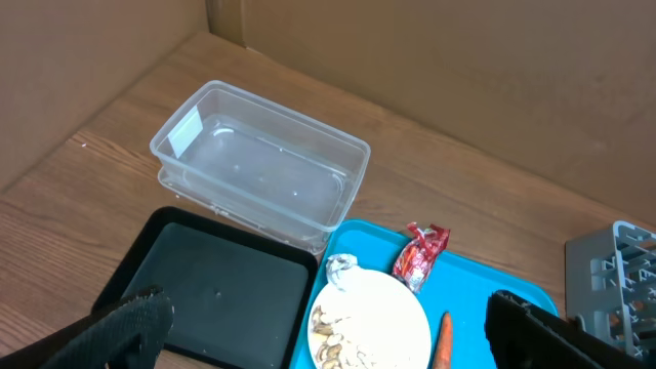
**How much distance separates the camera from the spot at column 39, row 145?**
551 mm

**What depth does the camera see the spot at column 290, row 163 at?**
644 mm

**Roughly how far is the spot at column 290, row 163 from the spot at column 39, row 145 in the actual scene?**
421 mm

